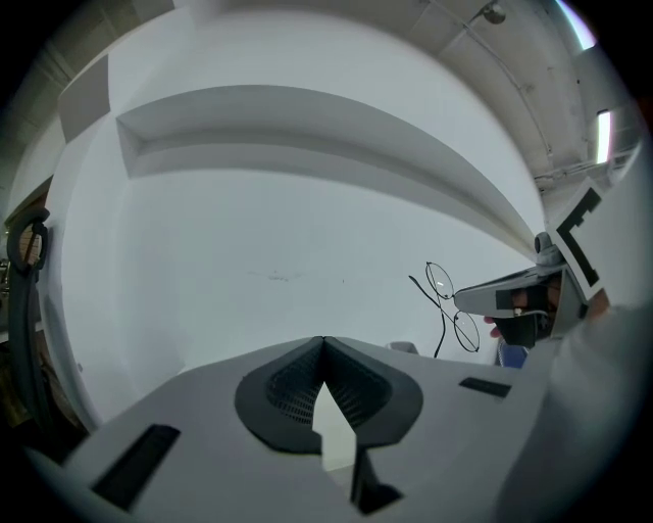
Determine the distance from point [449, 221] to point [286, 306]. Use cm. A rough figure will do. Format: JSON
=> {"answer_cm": 60}
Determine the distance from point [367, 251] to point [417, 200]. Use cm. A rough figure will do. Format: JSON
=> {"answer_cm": 24}
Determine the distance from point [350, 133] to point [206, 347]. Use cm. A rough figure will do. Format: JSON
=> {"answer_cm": 65}
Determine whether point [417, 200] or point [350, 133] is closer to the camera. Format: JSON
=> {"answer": "point [350, 133]"}
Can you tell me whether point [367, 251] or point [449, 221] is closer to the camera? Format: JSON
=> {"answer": "point [367, 251]"}
